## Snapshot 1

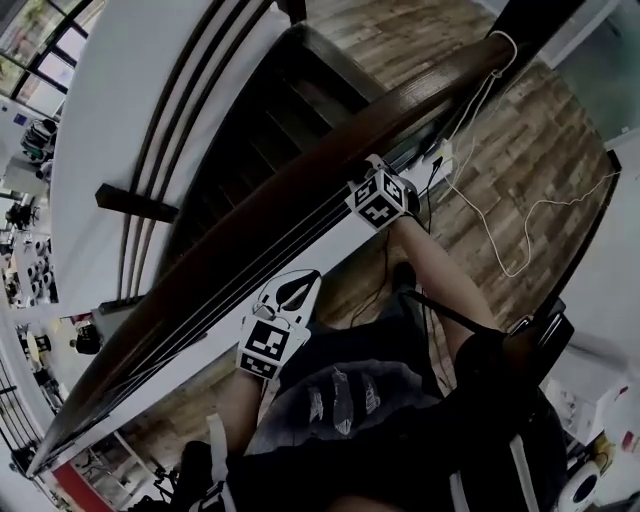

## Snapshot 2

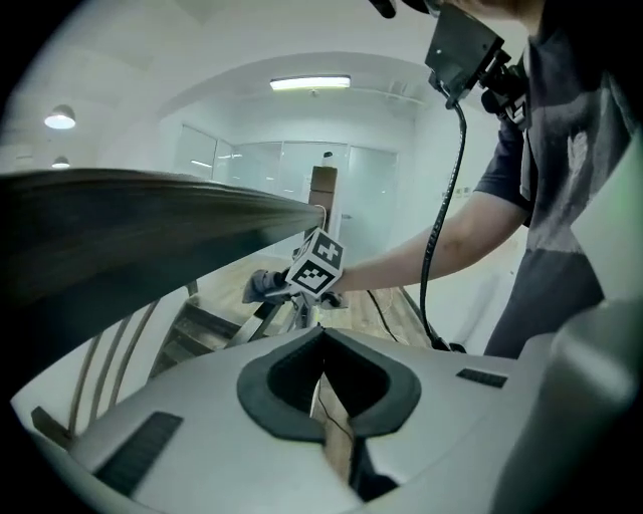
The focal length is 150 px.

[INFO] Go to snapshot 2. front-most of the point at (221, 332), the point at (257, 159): The point at (221, 332).
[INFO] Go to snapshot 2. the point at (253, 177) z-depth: 8.6 feet.
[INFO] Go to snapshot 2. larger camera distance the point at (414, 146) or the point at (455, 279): The point at (414, 146).
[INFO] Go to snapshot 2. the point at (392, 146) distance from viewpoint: 7.1 feet.
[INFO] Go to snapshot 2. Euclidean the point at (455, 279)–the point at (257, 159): 11.6 feet.
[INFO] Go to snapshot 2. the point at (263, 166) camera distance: 8.4 feet.
